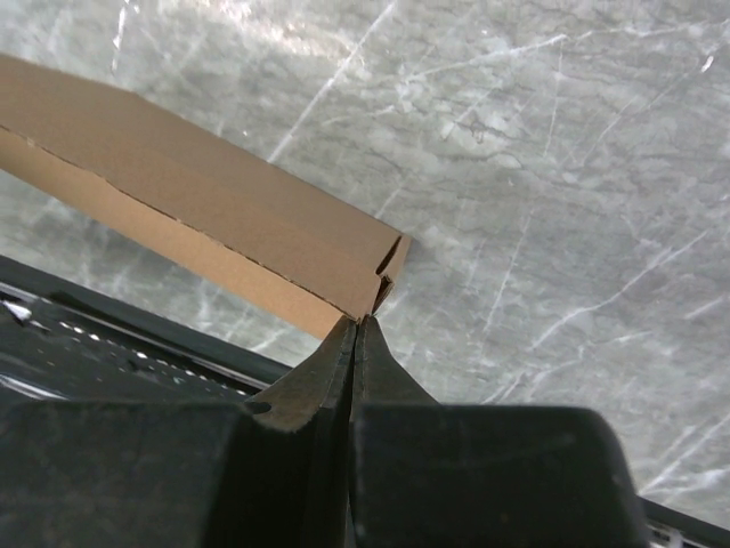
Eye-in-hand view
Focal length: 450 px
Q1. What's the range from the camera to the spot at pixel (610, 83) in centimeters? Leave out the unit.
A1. 26.2

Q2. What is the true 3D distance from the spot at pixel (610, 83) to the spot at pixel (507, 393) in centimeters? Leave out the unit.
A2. 21.1

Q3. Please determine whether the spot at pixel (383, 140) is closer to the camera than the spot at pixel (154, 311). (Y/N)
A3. Y.

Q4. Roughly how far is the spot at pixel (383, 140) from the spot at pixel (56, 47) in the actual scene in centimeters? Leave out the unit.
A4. 21.8

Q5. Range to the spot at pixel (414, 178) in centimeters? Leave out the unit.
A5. 28.6

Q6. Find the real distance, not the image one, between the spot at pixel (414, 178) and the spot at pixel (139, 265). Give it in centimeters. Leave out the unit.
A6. 20.3

